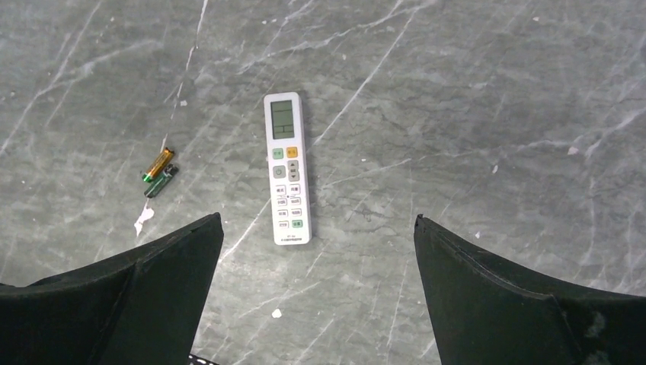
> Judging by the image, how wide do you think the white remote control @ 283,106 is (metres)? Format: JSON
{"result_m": 0.036}
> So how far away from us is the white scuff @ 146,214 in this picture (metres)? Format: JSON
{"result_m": 0.357}
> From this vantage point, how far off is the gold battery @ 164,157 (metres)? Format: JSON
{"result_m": 0.348}
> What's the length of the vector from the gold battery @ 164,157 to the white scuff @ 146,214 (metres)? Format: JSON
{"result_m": 0.067}
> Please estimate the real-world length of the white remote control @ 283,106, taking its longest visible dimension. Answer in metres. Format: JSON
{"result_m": 0.148}
